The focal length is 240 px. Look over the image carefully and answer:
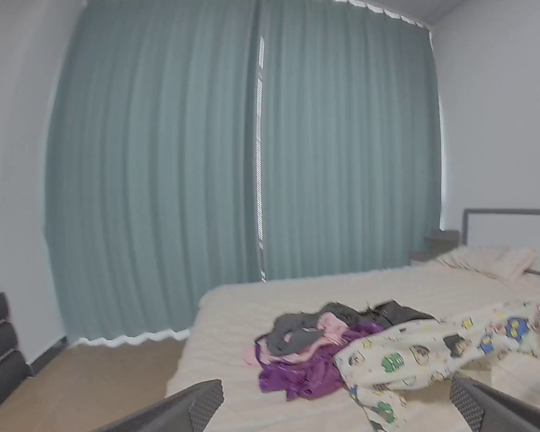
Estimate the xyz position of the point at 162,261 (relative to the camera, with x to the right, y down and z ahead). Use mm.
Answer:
(-777, 296, 1711)

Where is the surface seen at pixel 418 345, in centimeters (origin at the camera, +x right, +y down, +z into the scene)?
(27.4, 24.2, 35.7)

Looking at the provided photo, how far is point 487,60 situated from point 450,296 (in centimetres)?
199.8

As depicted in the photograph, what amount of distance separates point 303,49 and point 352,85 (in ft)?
1.603

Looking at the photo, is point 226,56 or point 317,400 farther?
point 226,56

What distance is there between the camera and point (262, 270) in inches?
68.18

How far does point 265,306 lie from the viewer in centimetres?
103.7

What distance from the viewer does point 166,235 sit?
1.709 meters

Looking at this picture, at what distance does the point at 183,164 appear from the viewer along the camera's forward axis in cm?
172.6

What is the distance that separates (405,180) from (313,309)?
5.183 ft

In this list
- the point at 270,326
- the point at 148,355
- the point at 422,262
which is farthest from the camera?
the point at 422,262

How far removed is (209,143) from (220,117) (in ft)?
0.653

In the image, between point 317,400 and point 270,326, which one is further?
point 270,326

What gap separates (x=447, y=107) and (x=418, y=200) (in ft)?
3.253

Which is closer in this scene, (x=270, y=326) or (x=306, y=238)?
(x=270, y=326)

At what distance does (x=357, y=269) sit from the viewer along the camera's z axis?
1835 millimetres

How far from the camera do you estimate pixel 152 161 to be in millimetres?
1705

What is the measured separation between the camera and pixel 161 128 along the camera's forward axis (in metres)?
1.707

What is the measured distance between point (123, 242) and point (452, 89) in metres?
3.015

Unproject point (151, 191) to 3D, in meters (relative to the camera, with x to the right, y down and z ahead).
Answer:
(-0.829, -0.189, 1.706)

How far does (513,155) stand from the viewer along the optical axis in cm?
118.8

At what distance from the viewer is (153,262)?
169.9 cm

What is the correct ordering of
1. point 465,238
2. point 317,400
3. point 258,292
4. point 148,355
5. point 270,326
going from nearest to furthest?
1. point 317,400
2. point 270,326
3. point 258,292
4. point 148,355
5. point 465,238
